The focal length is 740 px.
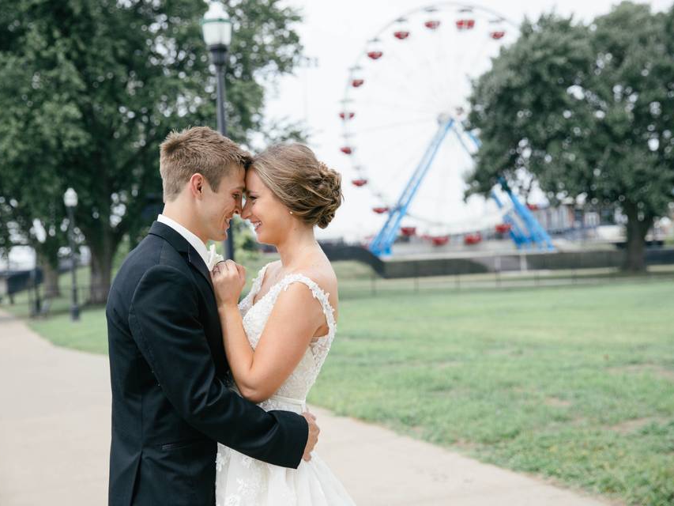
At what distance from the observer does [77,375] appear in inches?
448

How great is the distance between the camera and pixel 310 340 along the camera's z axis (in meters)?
2.59

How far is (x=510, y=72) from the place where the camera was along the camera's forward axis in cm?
3385

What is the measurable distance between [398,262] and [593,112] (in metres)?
16.1

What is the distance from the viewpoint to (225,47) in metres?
8.77

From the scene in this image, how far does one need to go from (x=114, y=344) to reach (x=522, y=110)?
112 feet

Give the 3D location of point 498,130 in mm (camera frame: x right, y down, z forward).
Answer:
(7749, -5840, 35626)

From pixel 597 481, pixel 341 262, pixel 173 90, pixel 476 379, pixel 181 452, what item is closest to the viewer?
pixel 181 452

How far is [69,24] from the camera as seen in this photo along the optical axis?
84.0 feet

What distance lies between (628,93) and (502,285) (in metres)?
11.5

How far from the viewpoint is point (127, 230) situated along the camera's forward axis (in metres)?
30.5

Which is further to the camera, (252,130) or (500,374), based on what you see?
(252,130)

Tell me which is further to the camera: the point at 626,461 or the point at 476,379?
the point at 476,379

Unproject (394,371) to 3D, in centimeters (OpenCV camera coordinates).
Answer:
(79, 162, 1017)

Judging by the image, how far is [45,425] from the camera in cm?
796

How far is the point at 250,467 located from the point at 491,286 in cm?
3161

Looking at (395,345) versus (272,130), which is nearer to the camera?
(395,345)

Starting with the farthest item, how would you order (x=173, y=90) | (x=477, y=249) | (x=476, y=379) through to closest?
(x=477, y=249) > (x=173, y=90) > (x=476, y=379)

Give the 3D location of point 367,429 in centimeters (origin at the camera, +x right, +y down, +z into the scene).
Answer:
(29, 168, 708)

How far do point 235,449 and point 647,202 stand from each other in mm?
36442

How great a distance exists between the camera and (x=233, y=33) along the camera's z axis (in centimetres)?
2594

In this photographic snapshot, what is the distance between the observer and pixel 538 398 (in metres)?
7.88

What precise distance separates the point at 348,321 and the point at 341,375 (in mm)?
8693
